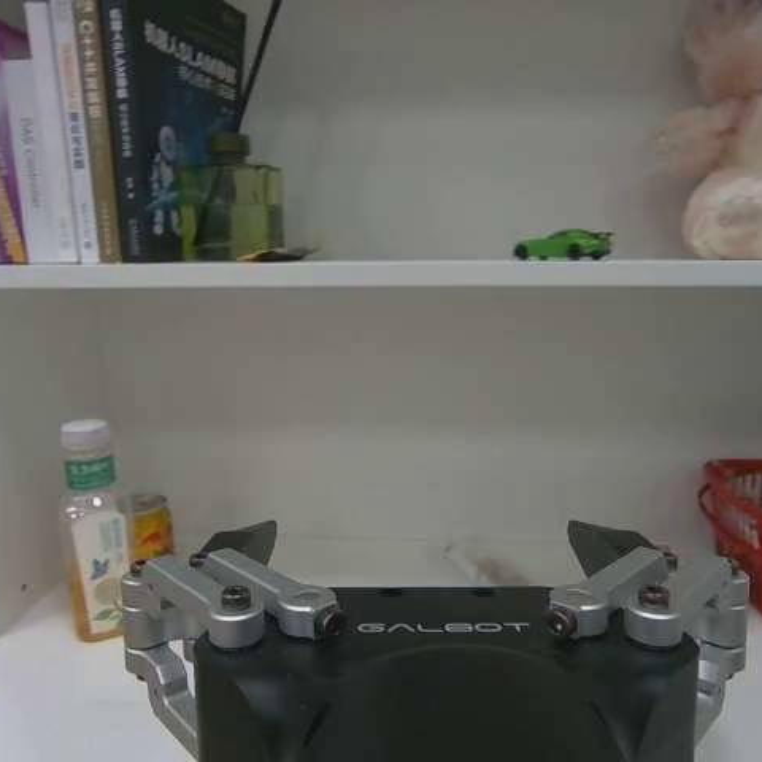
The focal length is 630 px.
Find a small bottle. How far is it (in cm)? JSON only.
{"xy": [97, 556], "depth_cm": 55.9}
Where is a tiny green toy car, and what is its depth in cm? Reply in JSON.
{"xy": [570, 245], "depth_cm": 49.2}
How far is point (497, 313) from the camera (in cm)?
71.0
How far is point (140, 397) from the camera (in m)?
0.771
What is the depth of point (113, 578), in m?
0.568
